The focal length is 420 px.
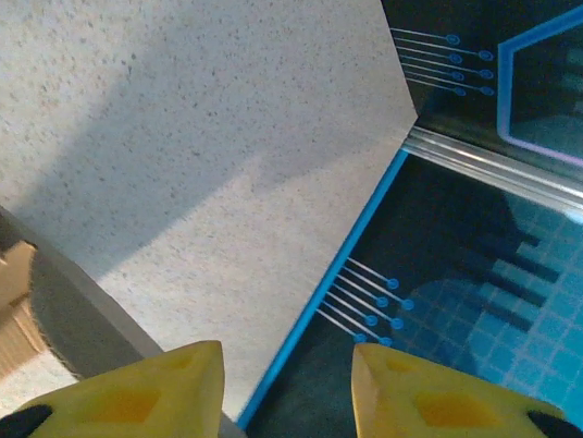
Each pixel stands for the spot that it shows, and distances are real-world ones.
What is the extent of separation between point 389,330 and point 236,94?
0.50 m

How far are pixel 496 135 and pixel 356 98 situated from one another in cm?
25.0

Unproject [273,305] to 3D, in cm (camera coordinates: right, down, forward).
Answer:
(-2.7, 12.8, 63.4)

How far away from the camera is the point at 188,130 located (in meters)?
0.37

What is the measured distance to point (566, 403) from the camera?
597mm

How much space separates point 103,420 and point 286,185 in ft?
1.52

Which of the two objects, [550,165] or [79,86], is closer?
[79,86]

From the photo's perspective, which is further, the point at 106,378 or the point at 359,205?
the point at 359,205

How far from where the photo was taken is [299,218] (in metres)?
0.58

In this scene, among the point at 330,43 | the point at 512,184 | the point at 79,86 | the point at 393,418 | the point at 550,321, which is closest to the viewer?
the point at 393,418

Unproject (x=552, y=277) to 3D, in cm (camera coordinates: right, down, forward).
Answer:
(39.6, 8.8, 64.9)

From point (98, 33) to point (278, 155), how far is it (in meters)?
0.24

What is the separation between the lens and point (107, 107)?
303mm

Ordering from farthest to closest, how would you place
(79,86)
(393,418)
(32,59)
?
(79,86), (32,59), (393,418)

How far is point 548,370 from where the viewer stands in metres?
0.62

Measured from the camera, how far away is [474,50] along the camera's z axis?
0.51m

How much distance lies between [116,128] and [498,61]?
43.8 cm

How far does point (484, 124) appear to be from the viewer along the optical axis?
2.113 ft

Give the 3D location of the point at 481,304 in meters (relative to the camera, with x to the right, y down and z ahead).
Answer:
(0.301, 0.135, 0.679)

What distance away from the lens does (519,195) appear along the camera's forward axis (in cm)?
70.0

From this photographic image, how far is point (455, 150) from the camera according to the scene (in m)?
0.74

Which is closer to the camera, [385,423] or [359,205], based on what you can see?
[385,423]

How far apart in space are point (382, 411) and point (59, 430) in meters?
0.05
